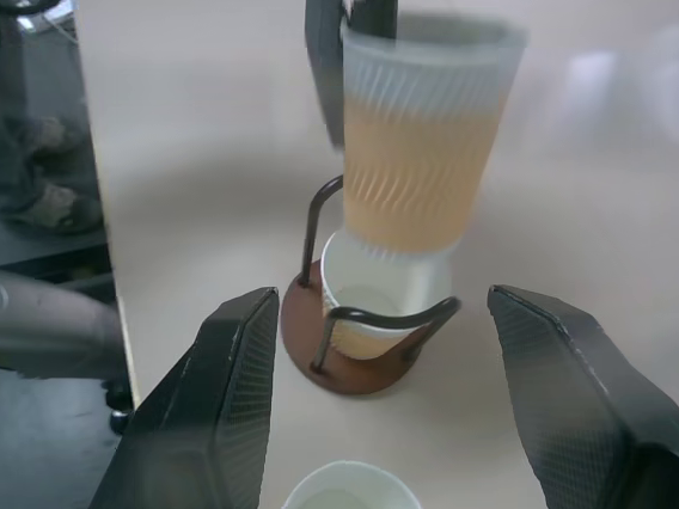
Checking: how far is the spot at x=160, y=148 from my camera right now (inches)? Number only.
15
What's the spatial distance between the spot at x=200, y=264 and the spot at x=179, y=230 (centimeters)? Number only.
3
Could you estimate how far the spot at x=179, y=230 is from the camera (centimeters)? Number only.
35
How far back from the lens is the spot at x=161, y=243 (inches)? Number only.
14
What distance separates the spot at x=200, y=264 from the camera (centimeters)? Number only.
34
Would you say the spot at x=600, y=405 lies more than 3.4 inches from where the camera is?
no
